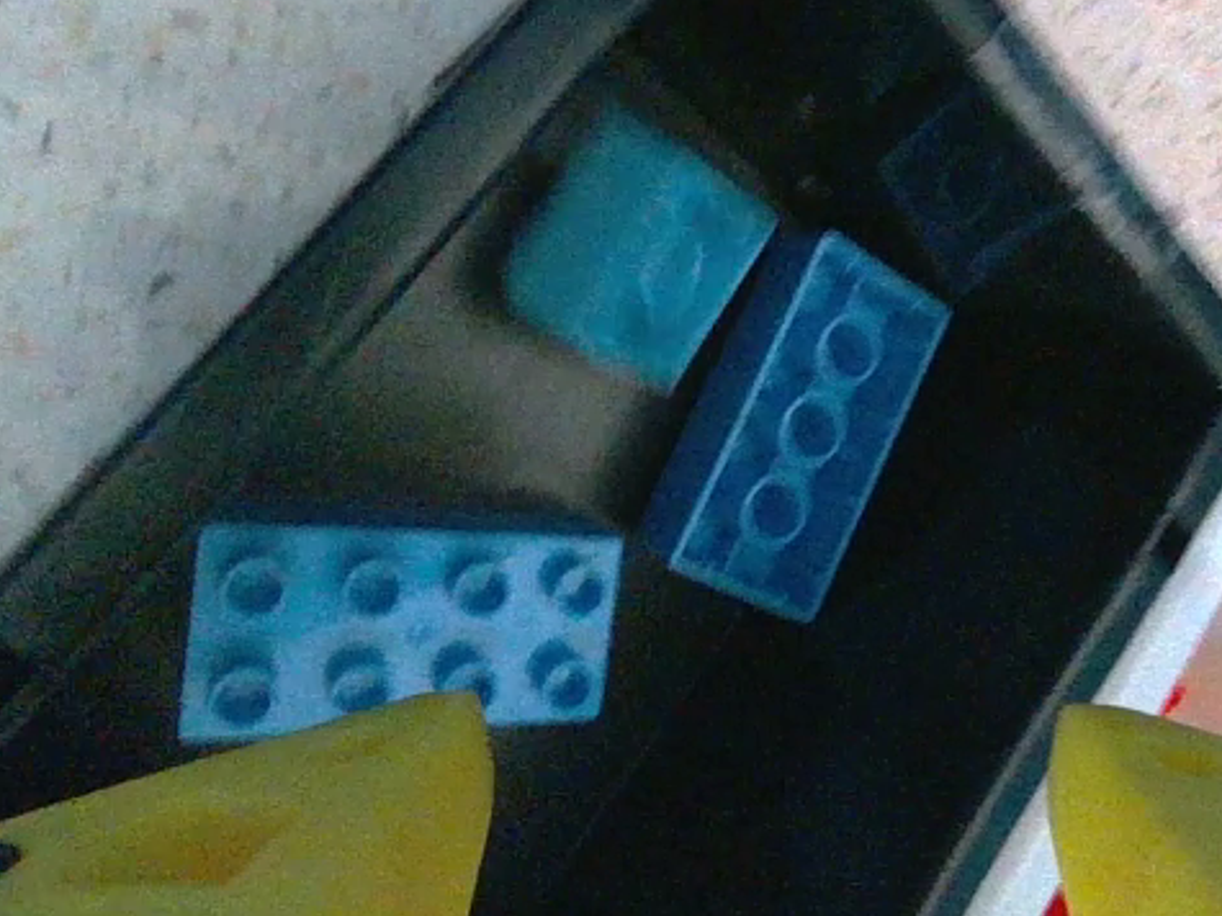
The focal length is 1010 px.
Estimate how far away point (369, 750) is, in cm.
7.8
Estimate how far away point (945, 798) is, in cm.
14.2
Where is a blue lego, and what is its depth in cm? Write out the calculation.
Position in the image: (796, 418)
Opposite edges: (720, 588), (868, 256)
Span in the image = √((868 - 720)² + (588 - 256)²) = 363 px
Physical span ≈ 6.4 cm
Depth = focal length × physical span / span in the image = 1010 × 6.4 / 363 = 17.8 cm
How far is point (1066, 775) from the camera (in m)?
0.089
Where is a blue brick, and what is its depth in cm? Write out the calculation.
Position in the image: (322, 623)
Opposite edges: (190, 632), (607, 640)
Span in the image = √((607 - 190)² + (640 - 632)²) = 417 px
Physical span ≈ 6.3 cm
Depth = focal length × physical span / span in the image = 1010 × 6.3 / 417 = 15.3 cm
